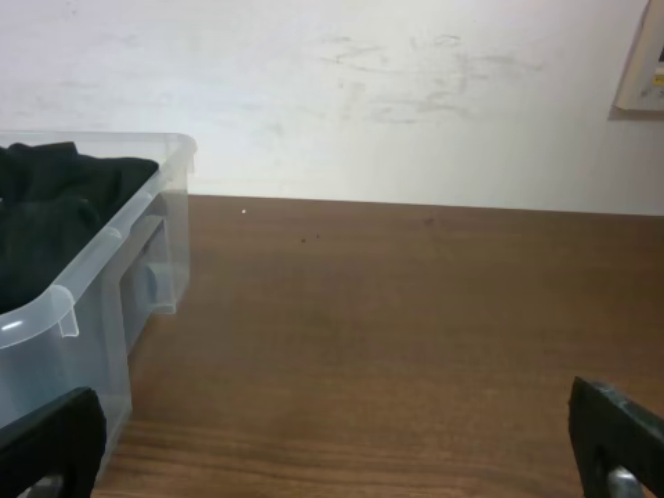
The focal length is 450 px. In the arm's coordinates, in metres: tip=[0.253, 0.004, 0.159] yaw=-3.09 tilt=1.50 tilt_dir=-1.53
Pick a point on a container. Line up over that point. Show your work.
Container: at (60, 311)
Going straight down, the gripper lands: below the image
Gap right in the image ≈ -0.108 m
Gap up in the image ≈ 0.087 m
Image right, in the arm's axes = (cos(yaw), sin(yaw)) = (cos(-3.09), sin(-3.09)) = (-0.999, -0.052)
Image up, in the arm's axes = (-sin(yaw), cos(yaw)) = (0.052, -0.999)
Move = gap right × image right + gap up × image up = -0.108 × (-0.999, -0.052) + 0.087 × (0.052, -0.999) = (0.112, -0.081) m
Goal = tip + move = (0.253, 0.004) + (0.112, -0.081) = (0.365, -0.077) m
Distance to move = √(0.112² + (-0.081)²) = 0.138 m
Lined up to begin with (within 0.02 m)? 0.138 ≥ 0.02, so no
